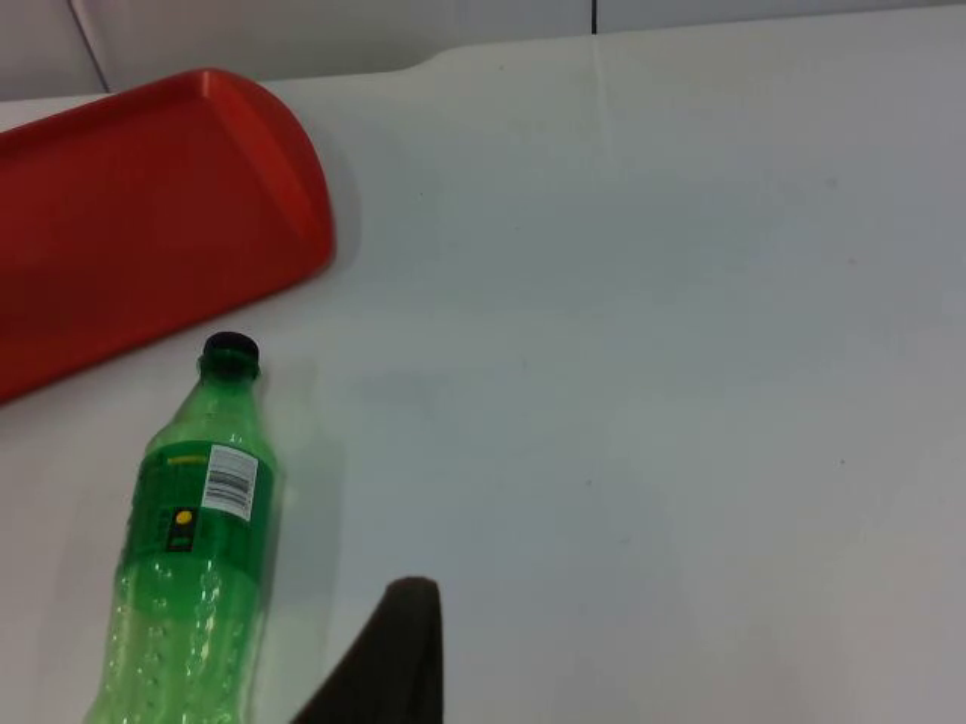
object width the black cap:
2.8 cm
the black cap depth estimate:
47.8 cm
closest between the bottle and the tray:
the bottle
